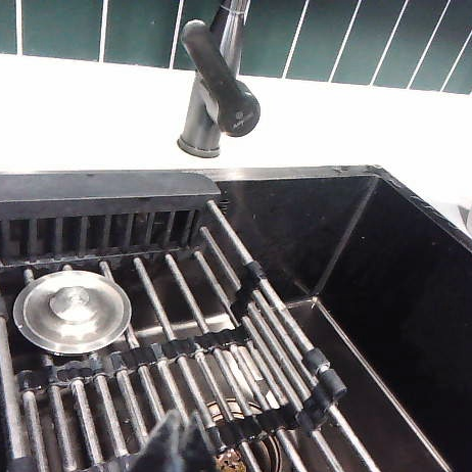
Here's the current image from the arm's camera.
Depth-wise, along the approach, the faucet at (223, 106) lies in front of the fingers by 0.350 m.
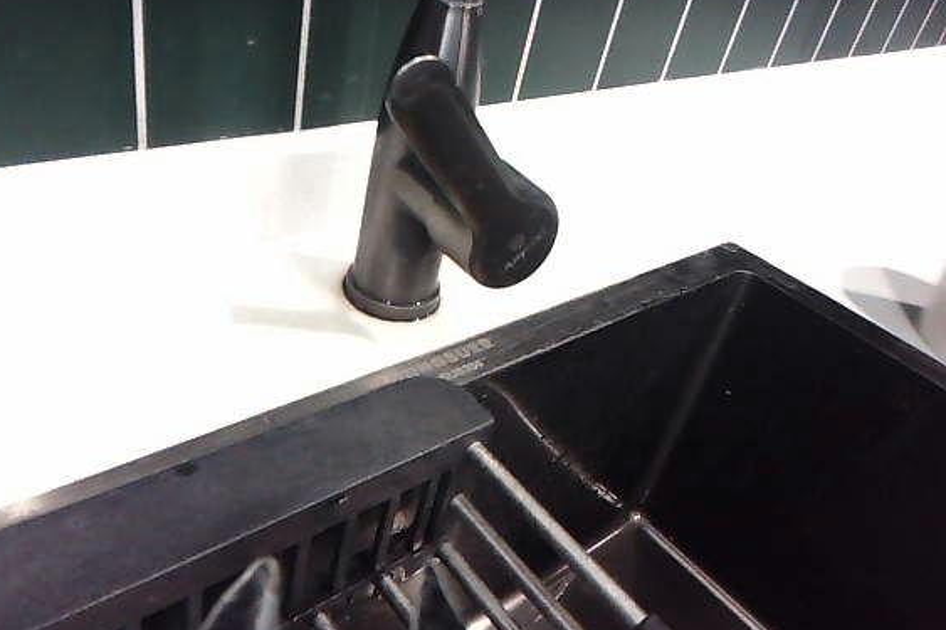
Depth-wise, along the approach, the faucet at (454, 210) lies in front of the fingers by 0.200 m.
